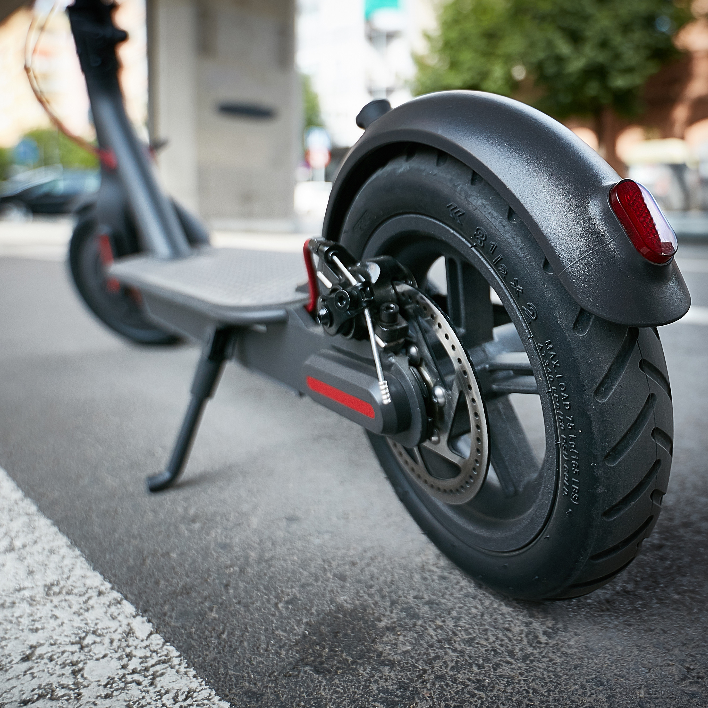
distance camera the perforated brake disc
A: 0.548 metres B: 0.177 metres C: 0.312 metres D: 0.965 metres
A
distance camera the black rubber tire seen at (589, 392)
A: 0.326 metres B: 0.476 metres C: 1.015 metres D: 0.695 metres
B
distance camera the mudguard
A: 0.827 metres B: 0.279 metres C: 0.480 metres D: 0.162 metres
C
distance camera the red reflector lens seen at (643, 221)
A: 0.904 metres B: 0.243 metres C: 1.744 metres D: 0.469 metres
D
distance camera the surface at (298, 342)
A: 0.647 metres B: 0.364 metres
A
